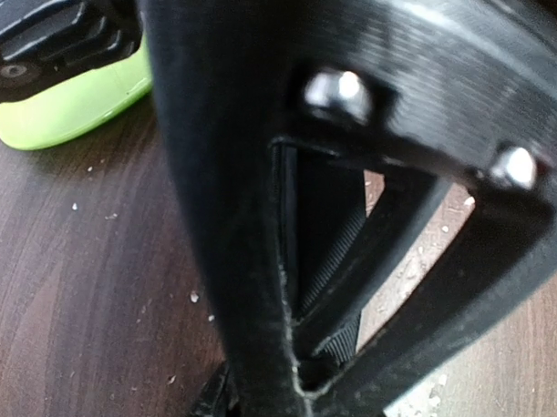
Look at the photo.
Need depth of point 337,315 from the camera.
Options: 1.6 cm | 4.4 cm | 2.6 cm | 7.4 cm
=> 7.4 cm
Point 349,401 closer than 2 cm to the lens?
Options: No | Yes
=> No
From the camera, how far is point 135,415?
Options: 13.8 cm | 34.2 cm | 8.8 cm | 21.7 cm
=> 8.8 cm
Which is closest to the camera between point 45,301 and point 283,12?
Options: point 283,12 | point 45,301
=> point 283,12
